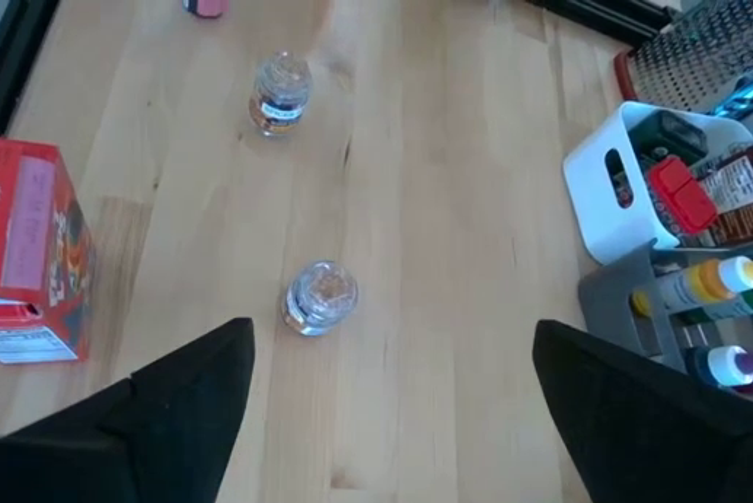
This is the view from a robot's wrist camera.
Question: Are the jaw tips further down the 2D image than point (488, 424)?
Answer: No.

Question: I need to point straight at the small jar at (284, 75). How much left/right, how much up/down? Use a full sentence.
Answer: Along its own axes, the gripper should go toward the small jar at (284, 75) by 0.059 metres to the left and 0.061 metres up.

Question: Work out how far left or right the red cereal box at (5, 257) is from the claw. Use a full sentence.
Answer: Seen from the wrist camera, the red cereal box at (5, 257) is offset from the fingertips by 0.138 metres to the left.

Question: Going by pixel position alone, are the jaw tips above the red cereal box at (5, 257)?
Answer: No.

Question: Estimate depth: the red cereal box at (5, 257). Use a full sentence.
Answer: From the viewpoint of this photo, the red cereal box at (5, 257) is 0.171 metres away.

